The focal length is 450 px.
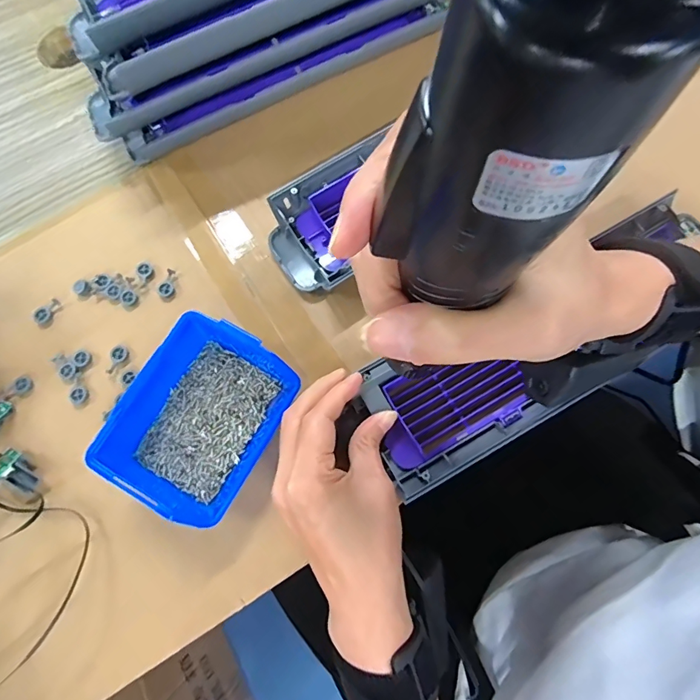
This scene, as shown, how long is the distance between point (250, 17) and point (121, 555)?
370 millimetres

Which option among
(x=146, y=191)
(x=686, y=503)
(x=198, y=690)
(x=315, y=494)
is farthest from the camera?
(x=198, y=690)

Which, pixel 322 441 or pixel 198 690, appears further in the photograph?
pixel 198 690

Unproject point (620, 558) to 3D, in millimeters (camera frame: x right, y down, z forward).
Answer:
(215, 166, 356)

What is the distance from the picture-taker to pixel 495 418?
287mm

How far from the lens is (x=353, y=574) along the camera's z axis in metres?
0.230

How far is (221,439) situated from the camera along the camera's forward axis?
0.288 meters

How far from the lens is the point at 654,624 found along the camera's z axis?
256 mm

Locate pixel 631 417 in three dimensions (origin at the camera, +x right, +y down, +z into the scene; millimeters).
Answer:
(356, 86, 568)

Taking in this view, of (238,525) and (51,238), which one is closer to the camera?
(238,525)

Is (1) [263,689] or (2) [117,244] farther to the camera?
(1) [263,689]

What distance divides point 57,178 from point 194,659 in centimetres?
77.3

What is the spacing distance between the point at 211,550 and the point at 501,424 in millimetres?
202

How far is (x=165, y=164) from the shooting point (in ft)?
1.205

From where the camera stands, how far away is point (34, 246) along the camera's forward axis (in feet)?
1.142

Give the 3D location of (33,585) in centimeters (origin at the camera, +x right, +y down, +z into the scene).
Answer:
(-19.7, 14.7, 27.9)

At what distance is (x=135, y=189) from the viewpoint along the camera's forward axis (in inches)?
14.22

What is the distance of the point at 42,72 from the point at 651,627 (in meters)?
0.632

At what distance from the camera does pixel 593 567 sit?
362mm

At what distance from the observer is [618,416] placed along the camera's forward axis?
564mm

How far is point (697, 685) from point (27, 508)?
390 millimetres

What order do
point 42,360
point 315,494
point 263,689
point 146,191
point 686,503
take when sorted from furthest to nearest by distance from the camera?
point 263,689, point 686,503, point 146,191, point 42,360, point 315,494

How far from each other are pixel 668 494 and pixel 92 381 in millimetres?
540
